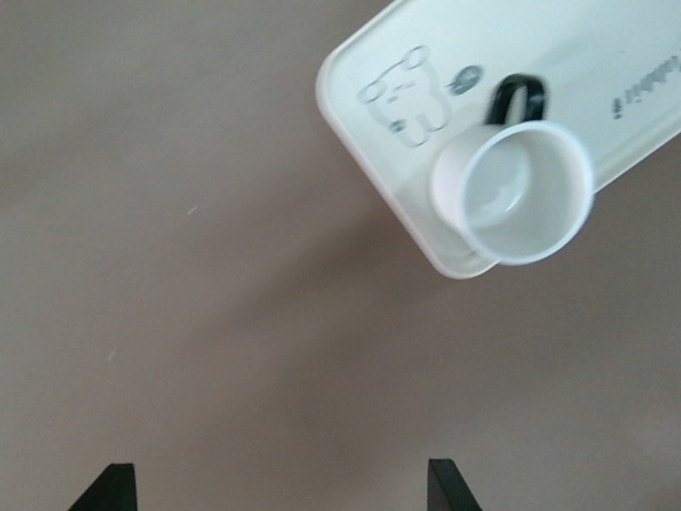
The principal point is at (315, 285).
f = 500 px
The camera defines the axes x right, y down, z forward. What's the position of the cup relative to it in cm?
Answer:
(16.5, -8.5, 41.4)
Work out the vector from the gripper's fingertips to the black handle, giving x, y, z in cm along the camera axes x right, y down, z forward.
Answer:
(16.1, -18.8, 17.3)
